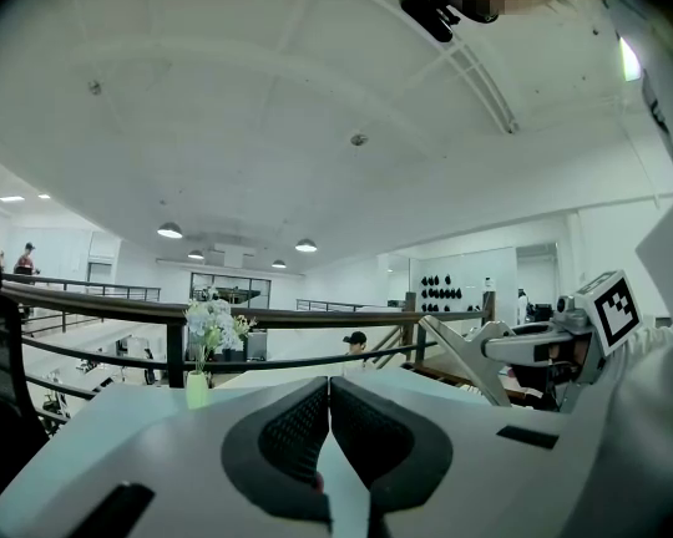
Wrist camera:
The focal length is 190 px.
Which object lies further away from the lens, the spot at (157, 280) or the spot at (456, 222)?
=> spot at (157, 280)
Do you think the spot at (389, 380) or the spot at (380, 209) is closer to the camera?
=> spot at (389, 380)
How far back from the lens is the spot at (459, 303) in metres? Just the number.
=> 4.04
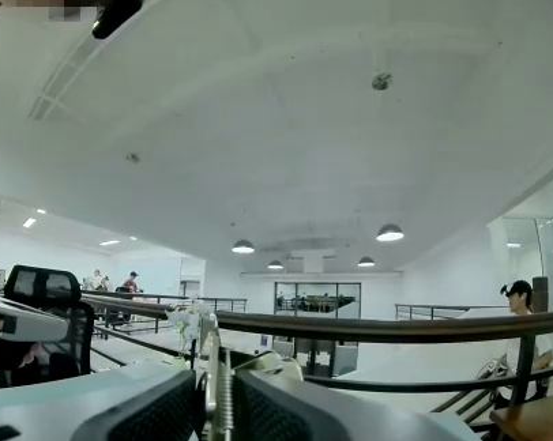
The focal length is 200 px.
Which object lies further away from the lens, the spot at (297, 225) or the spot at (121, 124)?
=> spot at (297, 225)
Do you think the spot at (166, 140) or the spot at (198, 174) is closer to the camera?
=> spot at (166, 140)
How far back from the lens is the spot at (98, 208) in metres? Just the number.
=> 2.76
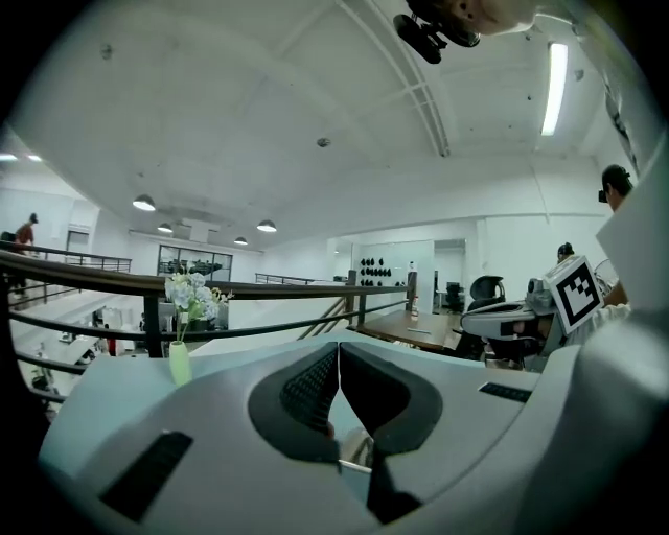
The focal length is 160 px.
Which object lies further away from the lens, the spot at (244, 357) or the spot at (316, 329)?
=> spot at (316, 329)
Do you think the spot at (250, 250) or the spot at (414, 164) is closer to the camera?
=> spot at (414, 164)
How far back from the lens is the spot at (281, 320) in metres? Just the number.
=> 2.15
